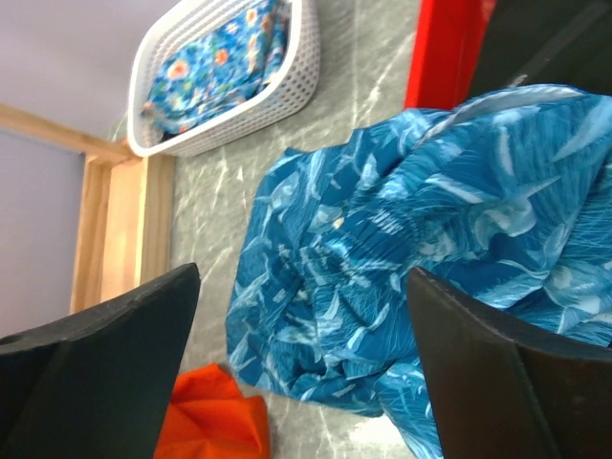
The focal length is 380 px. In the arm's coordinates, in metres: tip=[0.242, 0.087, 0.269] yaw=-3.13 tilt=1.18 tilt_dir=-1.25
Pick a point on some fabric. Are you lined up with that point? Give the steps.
Fabric: at (488, 193)
Going straight down, the gripper lands at: (472, 292)
Gap right in the picture ~ 0.056 m
Gap up in the picture ~ 0.044 m
Picture right, in the arm's axes = (cos(yaw), sin(yaw)) = (cos(-3.13), sin(-3.13)) = (-1.000, -0.012)
Picture up, in the arm's axes = (-sin(yaw), cos(yaw)) = (0.012, -1.000)
Move = gap right * picture right + gap up * picture up = 0.056 * (-1.000, -0.012) + 0.044 * (0.012, -1.000) = (-0.055, -0.045) m
Goal = tip + move = (0.242, 0.087) + (-0.055, -0.045) = (0.187, 0.042) m
Distance to move = sqrt((-0.055)**2 + (-0.045)**2) = 0.071 m
Lined up (within 0.02 m)? 0.071 >= 0.02, so no
